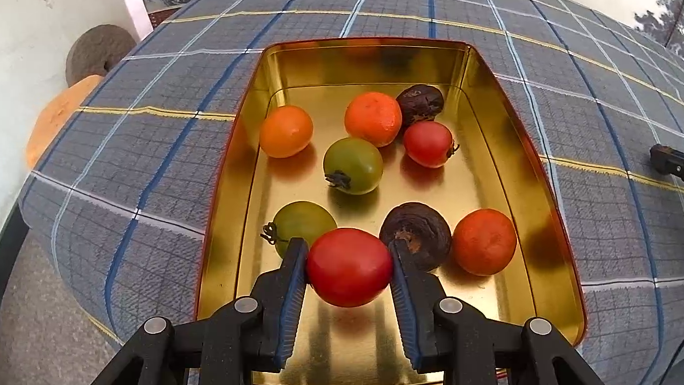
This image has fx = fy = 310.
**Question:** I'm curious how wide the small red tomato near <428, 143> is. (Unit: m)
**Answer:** 0.03

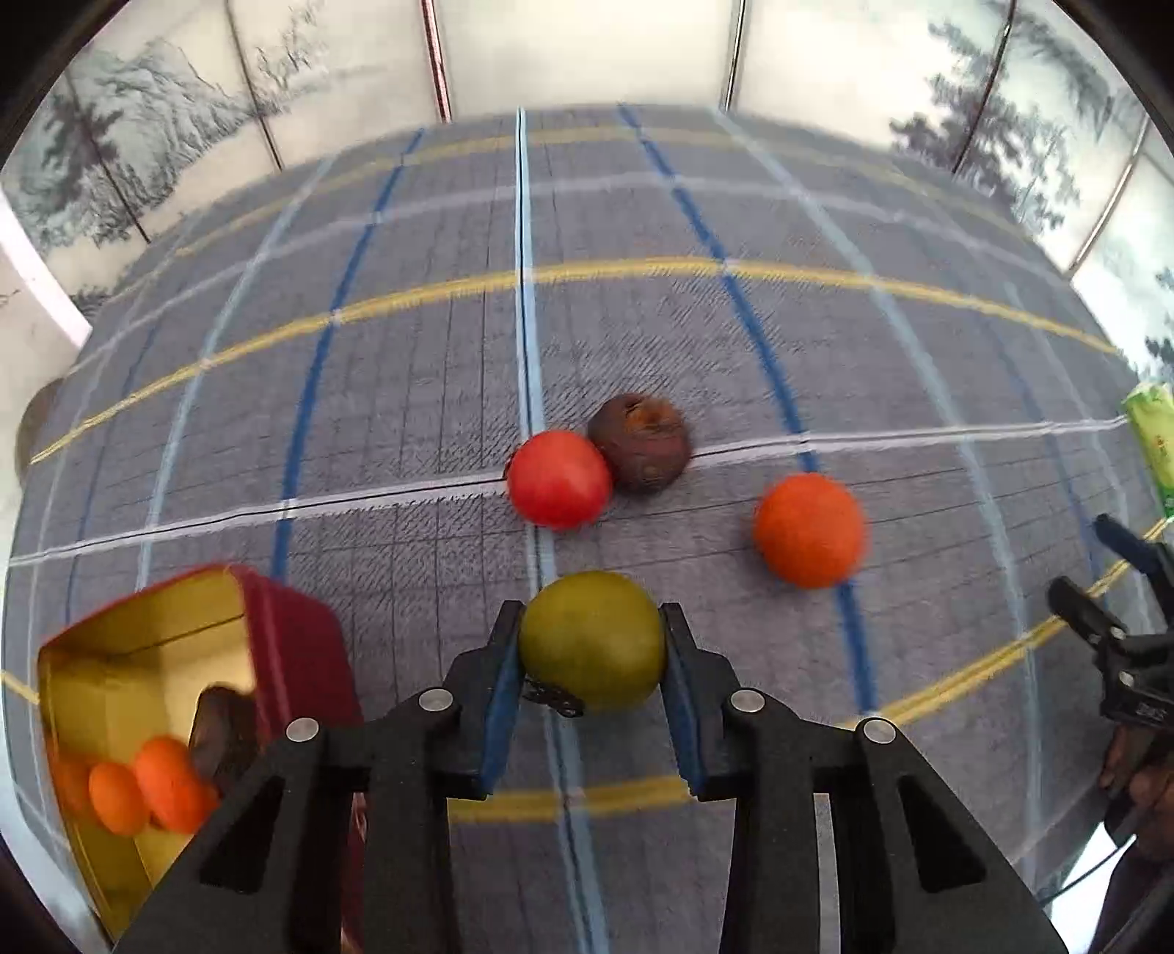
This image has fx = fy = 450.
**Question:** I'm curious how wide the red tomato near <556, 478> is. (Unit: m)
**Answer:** 0.03

